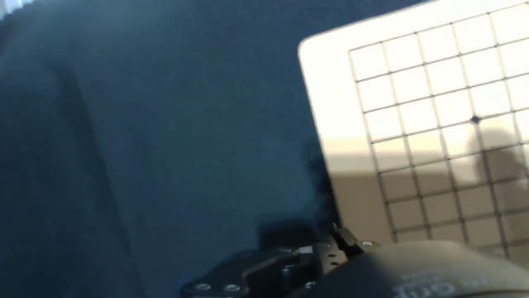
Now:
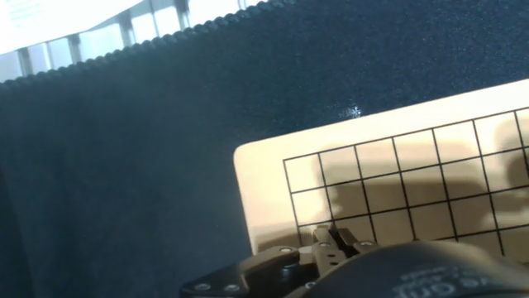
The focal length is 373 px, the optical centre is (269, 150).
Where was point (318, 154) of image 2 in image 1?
[382, 43]
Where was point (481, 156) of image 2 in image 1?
out of view
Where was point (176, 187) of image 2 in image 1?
[243, 84]
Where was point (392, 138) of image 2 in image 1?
[451, 25]
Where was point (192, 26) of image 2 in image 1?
out of view
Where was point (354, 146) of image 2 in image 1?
[416, 34]
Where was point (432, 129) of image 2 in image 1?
[490, 13]
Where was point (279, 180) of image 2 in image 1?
[343, 70]
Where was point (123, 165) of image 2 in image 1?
[191, 66]
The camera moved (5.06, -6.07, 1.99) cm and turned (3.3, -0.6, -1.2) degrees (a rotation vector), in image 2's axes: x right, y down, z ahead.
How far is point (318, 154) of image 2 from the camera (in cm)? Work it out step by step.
Same point in image 1: (382, 43)
Lens distortion: small
With the camera's turn undone = (382, 43) rotated by (-3.3, 0.6, 1.2) degrees = (387, 68)
Disparity in y = 68 - 154 = -86 px
Pixels from centre = 68 - 150 = -82 px
Depth = (focal length * move down - pixels from centre * move ahead) / disparity = (373 * (-6.07) - (-82) * 1.99) / (-86) = (-2264.11 - (-163.18)) / (-86) = -2100.93 / (-86) = 24.4 cm
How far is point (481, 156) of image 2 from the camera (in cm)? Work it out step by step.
Same point in image 1: out of view, so can't triangulate
Estimated depth ≈ 22.7 cm
